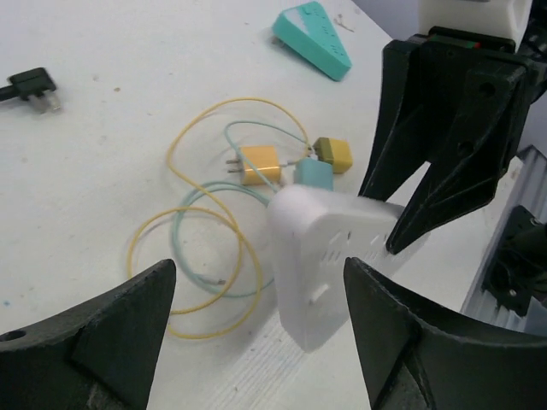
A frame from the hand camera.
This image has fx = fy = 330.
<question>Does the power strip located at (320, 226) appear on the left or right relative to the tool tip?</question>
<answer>Right.</answer>
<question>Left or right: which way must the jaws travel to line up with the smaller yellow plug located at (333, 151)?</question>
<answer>Right.</answer>
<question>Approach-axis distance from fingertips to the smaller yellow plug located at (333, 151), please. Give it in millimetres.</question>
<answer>266 mm.</answer>
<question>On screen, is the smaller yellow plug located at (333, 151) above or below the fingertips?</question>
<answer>Above.</answer>
